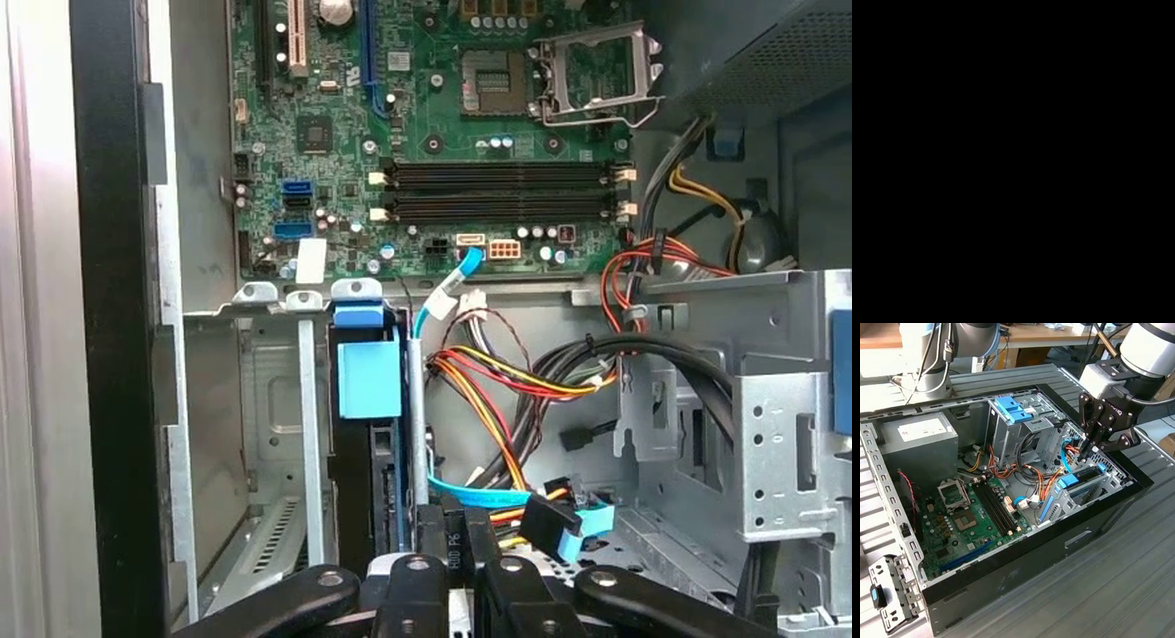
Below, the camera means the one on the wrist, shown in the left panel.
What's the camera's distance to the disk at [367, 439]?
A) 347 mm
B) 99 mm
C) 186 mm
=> C) 186 mm
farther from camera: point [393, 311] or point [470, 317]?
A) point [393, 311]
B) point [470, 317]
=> B) point [470, 317]
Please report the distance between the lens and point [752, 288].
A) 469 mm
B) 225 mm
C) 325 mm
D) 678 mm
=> B) 225 mm
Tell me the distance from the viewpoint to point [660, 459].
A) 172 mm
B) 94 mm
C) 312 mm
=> C) 312 mm
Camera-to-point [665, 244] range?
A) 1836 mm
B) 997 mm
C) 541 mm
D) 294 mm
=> D) 294 mm
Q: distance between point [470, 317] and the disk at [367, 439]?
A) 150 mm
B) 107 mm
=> A) 150 mm
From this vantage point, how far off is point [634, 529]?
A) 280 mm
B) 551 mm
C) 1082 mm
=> A) 280 mm
